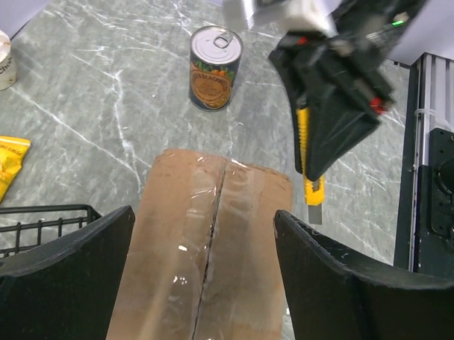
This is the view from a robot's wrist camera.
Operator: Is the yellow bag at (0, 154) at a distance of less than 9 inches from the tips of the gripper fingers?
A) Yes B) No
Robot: B)
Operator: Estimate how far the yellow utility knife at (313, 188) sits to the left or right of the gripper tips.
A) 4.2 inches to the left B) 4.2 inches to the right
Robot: B)
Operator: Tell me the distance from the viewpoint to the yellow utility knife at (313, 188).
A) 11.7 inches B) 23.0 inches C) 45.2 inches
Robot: A)
